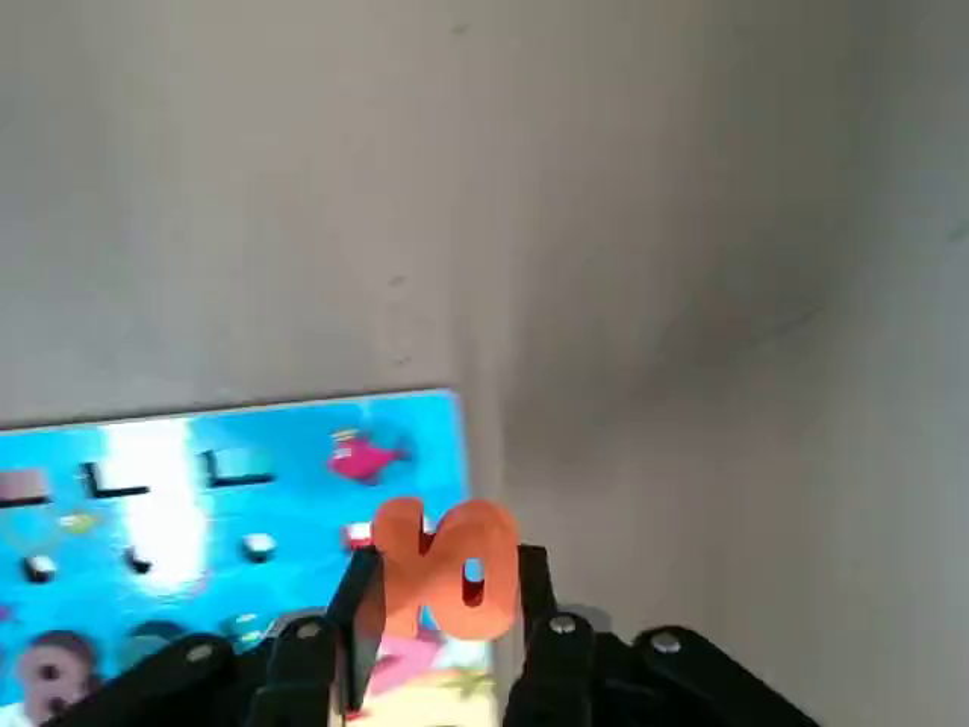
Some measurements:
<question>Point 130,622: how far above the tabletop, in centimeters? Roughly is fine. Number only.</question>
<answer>0</answer>
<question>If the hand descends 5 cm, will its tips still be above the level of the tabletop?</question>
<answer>yep</answer>
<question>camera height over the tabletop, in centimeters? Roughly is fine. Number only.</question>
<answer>20</answer>
